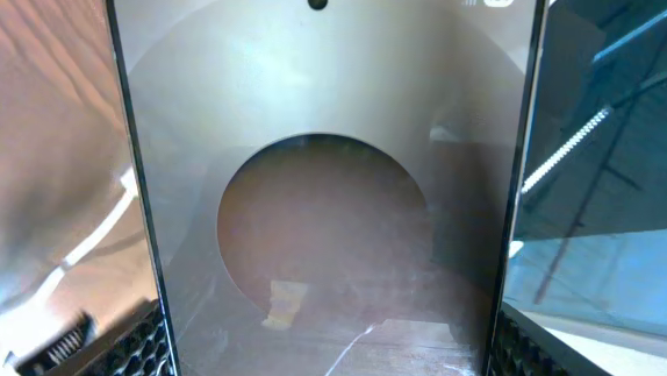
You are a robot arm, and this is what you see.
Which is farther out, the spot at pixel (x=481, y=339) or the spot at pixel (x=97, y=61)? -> It would be the spot at pixel (x=97, y=61).
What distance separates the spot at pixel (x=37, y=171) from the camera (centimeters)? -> The camera is 44.3 centimetres from the spot at pixel (x=37, y=171).
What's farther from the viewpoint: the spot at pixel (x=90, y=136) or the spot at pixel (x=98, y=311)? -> The spot at pixel (x=98, y=311) is farther.
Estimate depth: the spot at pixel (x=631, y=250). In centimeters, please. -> Roughly 155.3 centimetres.
